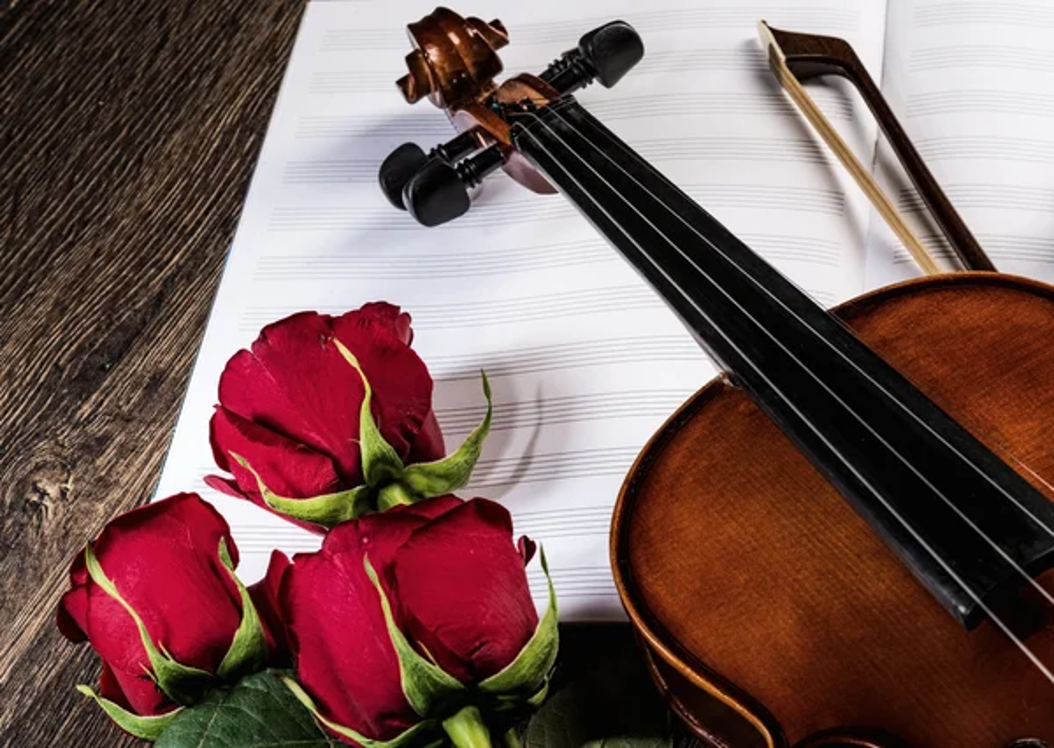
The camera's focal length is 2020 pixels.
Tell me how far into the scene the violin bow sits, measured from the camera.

Roughly 791 mm

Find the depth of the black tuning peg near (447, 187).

Roughly 777 mm

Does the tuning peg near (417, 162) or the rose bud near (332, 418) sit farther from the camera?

The tuning peg

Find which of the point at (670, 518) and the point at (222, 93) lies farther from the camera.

The point at (222, 93)

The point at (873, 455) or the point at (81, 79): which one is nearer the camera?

The point at (873, 455)

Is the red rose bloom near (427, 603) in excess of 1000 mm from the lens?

No

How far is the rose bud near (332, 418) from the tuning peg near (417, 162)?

Roughly 197 mm

